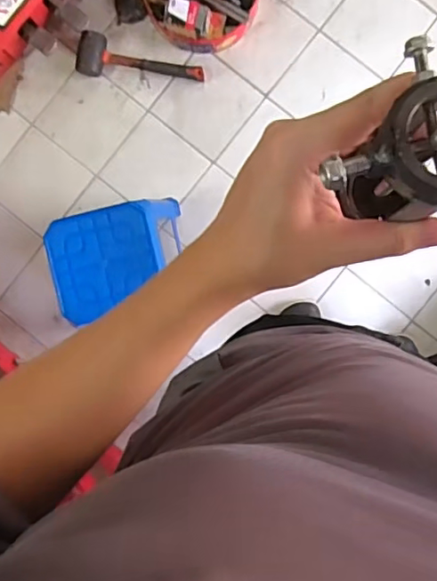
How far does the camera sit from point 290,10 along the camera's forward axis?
4.288 feet

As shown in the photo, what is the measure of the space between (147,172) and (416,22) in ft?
2.37

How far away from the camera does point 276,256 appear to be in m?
0.28

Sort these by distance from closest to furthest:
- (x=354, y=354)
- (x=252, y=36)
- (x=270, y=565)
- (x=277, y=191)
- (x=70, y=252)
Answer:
(x=270, y=565)
(x=277, y=191)
(x=354, y=354)
(x=70, y=252)
(x=252, y=36)

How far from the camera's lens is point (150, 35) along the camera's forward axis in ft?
4.39

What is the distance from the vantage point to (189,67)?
1302mm

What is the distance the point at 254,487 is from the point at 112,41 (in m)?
1.37

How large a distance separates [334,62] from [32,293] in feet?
2.97

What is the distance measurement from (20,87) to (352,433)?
1.35 metres

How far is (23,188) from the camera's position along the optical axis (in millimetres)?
1388

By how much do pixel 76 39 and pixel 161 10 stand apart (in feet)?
0.70

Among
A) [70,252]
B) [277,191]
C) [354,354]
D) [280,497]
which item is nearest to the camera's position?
[280,497]

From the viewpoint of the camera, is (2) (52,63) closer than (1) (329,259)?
No

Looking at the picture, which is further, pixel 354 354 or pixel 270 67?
pixel 270 67

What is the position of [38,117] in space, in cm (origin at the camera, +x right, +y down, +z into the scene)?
(-42.8, -41.4, 138.0)

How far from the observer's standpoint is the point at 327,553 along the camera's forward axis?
0.16 metres

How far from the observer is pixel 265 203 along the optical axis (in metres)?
0.27

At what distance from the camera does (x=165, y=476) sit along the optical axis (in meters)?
0.20

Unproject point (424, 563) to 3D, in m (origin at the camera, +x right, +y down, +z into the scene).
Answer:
(0.058, 0.077, 0.158)

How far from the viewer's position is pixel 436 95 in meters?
0.22

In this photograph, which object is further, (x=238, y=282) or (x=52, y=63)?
(x=52, y=63)

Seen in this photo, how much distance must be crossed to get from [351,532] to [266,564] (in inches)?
1.13

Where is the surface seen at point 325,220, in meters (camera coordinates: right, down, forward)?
(0.052, -0.034, 0.270)
